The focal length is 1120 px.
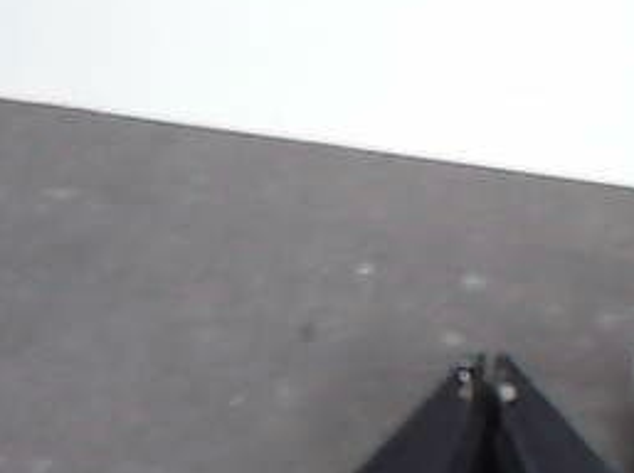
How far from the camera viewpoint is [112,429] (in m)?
0.494

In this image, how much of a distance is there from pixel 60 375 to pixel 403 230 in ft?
0.853

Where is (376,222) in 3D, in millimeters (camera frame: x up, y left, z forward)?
(9, -38, 724)

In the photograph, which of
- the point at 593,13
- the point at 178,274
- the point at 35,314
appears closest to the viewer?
the point at 35,314

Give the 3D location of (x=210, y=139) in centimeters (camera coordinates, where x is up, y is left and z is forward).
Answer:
(7.0, 7.5, 82.2)

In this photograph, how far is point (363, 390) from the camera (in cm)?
54.1

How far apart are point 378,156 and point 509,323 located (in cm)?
25.2

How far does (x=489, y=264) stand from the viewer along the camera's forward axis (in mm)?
684

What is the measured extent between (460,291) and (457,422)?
1.778 ft

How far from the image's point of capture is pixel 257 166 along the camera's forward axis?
2.588ft

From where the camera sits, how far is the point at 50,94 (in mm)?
835

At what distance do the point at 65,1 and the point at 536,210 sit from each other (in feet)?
1.177

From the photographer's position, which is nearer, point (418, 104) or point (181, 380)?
point (181, 380)

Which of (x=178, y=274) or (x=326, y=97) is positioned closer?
(x=178, y=274)

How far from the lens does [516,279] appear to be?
2.198 feet

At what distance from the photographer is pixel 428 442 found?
0.107 meters

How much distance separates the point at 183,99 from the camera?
0.834 m

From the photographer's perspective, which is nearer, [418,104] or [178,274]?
[178,274]

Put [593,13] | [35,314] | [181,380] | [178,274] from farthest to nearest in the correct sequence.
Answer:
[593,13] > [178,274] > [35,314] > [181,380]

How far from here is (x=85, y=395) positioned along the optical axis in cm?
51.5

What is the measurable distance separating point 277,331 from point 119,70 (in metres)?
0.318

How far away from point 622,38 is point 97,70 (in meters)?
0.381

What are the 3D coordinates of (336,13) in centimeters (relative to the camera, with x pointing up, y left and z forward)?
(16.0, -1.4, 80.3)
